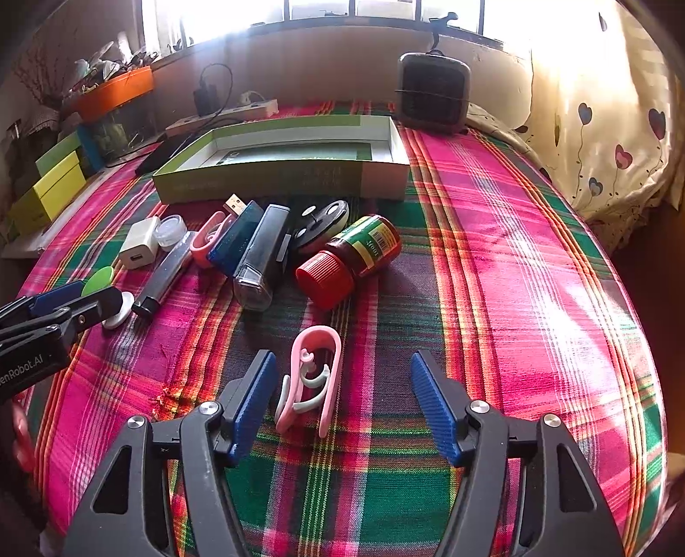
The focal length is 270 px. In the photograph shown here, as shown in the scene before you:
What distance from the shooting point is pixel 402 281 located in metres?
0.158

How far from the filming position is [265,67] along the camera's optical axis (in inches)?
17.38

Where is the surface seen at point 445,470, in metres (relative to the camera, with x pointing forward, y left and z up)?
(0.087, -0.045, -0.083)

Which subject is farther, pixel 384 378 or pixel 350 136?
pixel 350 136

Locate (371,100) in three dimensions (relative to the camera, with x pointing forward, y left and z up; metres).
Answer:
(0.495, -0.065, 0.398)

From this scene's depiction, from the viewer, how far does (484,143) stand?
35.5 cm

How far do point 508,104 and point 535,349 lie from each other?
1.979 feet

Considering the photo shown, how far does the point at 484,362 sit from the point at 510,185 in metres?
0.236

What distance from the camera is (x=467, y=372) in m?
0.118

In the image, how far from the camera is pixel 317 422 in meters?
0.104

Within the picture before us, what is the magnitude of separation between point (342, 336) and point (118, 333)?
0.507 feet

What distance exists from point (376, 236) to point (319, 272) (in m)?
0.037

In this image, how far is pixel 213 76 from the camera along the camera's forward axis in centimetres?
44.5

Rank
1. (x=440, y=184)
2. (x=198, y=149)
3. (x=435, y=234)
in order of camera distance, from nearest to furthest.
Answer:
(x=435, y=234) → (x=440, y=184) → (x=198, y=149)

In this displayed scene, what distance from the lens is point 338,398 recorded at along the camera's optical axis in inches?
4.44

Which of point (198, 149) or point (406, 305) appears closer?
point (406, 305)

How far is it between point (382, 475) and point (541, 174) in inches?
16.80

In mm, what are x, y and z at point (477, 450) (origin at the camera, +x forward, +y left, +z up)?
(53, -36, -46)

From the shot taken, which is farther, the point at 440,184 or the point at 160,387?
the point at 440,184

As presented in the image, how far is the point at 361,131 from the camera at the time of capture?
301 millimetres

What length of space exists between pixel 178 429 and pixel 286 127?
0.339 m

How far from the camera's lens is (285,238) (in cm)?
15.6

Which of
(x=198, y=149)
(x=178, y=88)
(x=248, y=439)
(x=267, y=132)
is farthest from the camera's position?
(x=178, y=88)
